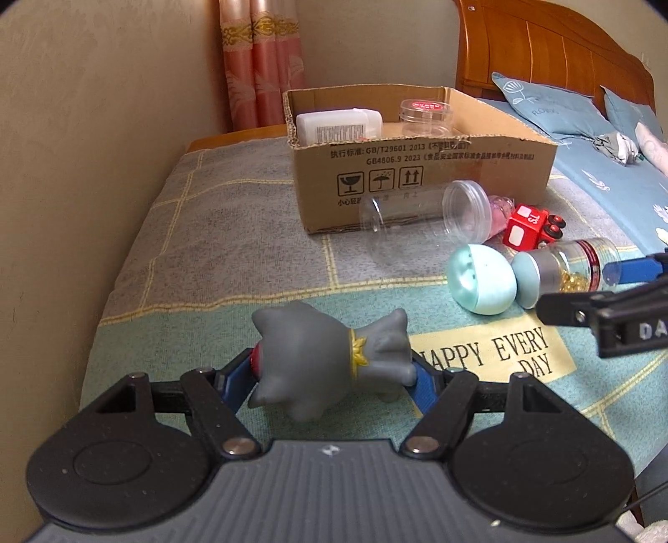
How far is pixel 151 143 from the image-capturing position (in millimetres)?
325

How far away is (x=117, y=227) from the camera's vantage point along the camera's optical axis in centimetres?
25.2

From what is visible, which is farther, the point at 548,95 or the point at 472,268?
the point at 548,95

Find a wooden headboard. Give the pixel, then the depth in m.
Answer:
[543, 54], 0.913 m

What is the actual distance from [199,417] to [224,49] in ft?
2.54

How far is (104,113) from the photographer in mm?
215

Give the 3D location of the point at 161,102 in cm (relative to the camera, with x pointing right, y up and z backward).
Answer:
(-23.9, 25.2, -34.3)

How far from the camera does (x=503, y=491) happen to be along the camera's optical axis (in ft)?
0.13

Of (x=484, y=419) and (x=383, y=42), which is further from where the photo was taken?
(x=383, y=42)

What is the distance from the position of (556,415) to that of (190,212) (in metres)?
0.32

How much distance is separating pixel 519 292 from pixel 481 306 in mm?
39

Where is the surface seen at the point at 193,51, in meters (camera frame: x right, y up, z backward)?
(-0.262, 0.440, -0.435)

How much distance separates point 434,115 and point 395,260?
0.801 ft

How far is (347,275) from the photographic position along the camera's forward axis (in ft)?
0.73

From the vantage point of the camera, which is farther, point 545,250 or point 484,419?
point 545,250

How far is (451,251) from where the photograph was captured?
23.7 centimetres

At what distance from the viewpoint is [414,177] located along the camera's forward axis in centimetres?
22.9

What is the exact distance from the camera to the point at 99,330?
0.637ft
